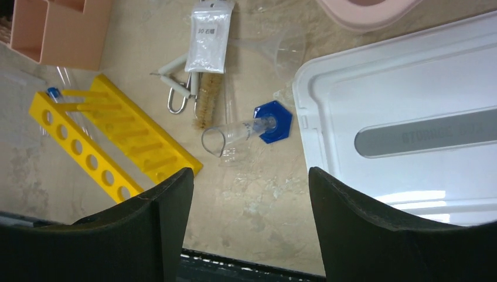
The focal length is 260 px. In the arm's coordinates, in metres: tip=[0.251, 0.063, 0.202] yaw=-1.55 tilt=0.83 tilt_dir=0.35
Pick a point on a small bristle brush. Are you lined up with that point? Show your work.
Small bristle brush: at (211, 81)
Spot straight below the gripper: (300, 139)
Offset right in the picture ≈ -0.122 m
Offset up in the picture ≈ 0.077 m
Picture right, in the arm's axes = (cos(yaw), sin(yaw)) = (cos(-1.55), sin(-1.55)) = (0.021, -1.000)
Picture up, in the arm's axes = (-sin(yaw), cos(yaw)) = (1.000, 0.021)
Move = offset right * picture right + offset up * picture up = -0.122 * (0.021, -1.000) + 0.077 * (1.000, 0.021) = (0.074, 0.124) m
Target = tip + move = (0.251, 0.063) + (0.074, 0.124) = (0.325, 0.187) m
Length of the move = sqrt(0.074^2 + 0.124^2) = 0.144 m
Lined up (within 0.02 m)? 0.144 >= 0.02, so no
